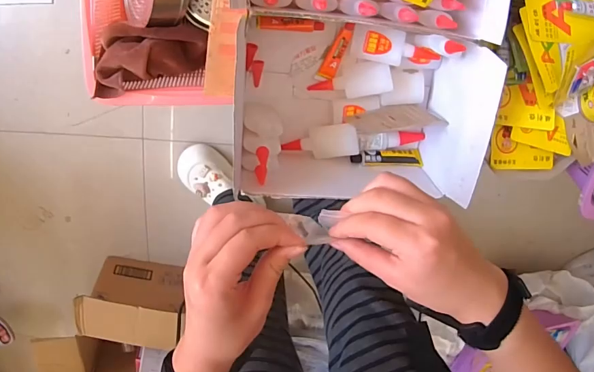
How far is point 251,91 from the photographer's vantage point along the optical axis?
1.608ft

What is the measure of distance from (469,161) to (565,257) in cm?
134.7

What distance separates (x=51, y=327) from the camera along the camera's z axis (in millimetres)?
1254

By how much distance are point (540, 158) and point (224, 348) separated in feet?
1.440

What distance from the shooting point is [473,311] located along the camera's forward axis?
0.267m

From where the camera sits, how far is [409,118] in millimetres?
470

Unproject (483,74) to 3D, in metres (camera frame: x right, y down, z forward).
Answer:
(0.199, -0.117, 0.405)

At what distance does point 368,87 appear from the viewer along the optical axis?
47.2 cm

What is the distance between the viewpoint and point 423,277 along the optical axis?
0.250 meters

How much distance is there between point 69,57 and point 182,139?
1.138 ft

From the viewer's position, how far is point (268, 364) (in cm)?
57.6

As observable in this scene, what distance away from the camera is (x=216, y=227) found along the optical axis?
27.2cm

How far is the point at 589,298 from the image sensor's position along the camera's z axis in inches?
45.37

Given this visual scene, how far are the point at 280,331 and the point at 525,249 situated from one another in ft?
3.604

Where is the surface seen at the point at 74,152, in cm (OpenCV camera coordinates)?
(-57.3, -8.1, 97.0)

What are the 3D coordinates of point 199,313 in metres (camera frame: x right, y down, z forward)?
(-0.063, 0.084, 0.260)
